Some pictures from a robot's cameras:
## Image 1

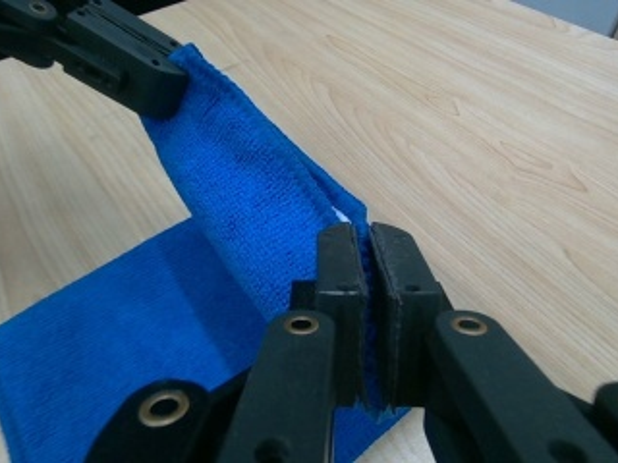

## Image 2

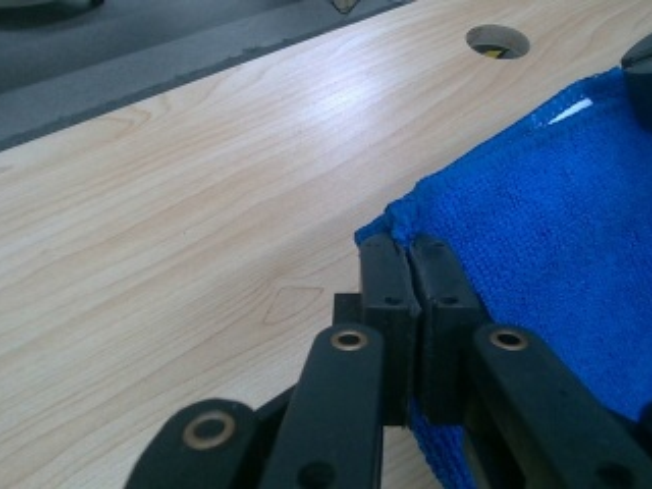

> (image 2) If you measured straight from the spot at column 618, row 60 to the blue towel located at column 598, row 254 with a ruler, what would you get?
11.1 inches
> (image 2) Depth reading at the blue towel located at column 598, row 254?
4.6 inches
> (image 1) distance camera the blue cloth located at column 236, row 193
5.6 inches
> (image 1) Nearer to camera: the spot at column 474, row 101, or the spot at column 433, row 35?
The spot at column 474, row 101
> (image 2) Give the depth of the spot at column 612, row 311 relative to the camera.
4.7 inches
